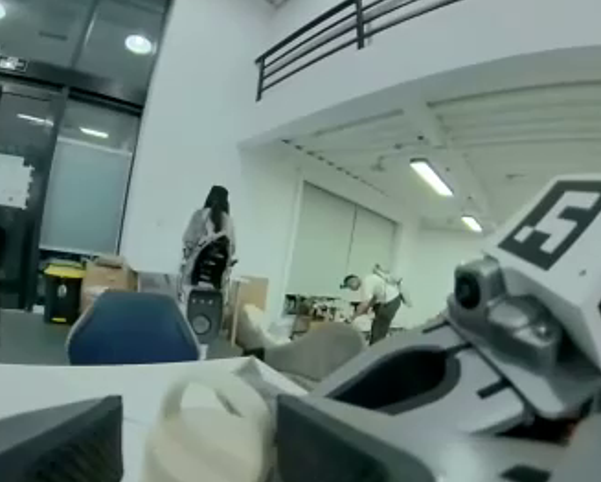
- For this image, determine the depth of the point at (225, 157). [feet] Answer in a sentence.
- The point at (225, 157) sits about 10.5 feet away.
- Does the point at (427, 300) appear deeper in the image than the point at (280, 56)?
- yes
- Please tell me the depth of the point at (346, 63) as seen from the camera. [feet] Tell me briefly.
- 7.7 feet.
